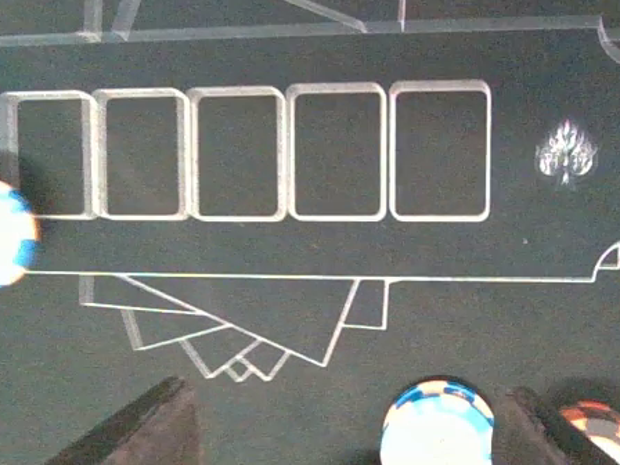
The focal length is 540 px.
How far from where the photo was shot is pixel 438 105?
18.2cm

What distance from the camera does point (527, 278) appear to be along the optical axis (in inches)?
7.17

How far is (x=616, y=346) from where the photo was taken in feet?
0.587

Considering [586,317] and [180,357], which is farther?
[180,357]

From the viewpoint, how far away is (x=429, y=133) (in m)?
0.183

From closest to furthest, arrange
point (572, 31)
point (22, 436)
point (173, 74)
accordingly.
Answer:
point (572, 31) < point (173, 74) < point (22, 436)

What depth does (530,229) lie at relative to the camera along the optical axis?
7.11 inches

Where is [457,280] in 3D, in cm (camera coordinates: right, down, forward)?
(5.1, 1.7, 18.6)

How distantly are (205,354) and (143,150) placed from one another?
0.078 meters

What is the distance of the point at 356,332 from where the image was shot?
0.633ft

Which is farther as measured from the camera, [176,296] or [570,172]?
[176,296]

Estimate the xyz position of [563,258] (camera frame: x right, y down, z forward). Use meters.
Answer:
(0.087, 0.009, 0.180)

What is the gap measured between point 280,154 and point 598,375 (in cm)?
13.5

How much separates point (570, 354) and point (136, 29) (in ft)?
0.629

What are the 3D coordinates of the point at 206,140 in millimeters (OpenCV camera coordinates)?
(-37, -33, 196)

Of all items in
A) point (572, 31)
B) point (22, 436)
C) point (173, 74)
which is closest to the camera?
point (572, 31)

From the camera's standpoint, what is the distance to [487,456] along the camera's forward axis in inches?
7.14

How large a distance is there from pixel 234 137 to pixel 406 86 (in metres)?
0.063

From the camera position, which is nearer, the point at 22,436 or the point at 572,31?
the point at 572,31

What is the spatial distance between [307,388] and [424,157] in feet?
0.303

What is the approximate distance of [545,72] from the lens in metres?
0.176

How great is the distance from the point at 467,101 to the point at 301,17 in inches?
2.54

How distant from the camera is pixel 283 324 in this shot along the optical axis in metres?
0.197
